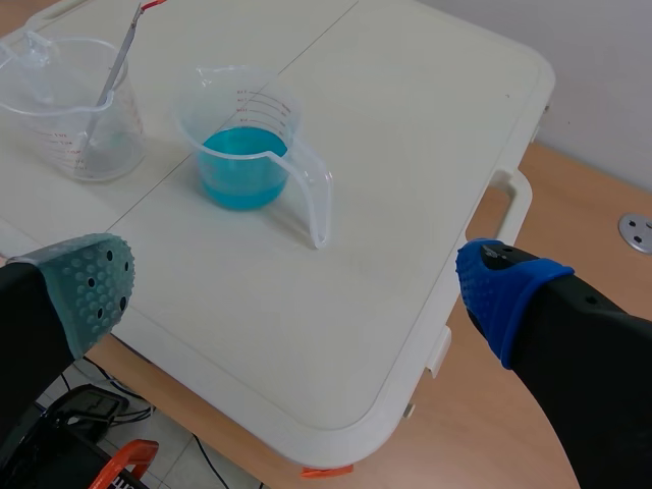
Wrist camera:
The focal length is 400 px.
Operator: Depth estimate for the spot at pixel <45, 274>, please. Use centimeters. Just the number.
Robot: 8.1
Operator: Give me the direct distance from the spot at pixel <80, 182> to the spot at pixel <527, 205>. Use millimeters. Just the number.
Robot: 446
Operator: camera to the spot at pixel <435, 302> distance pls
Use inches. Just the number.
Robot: 13.6
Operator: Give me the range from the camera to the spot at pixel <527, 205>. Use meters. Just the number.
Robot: 0.434
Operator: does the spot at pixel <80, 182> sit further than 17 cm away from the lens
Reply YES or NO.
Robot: YES
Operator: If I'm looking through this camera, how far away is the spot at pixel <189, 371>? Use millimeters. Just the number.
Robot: 289
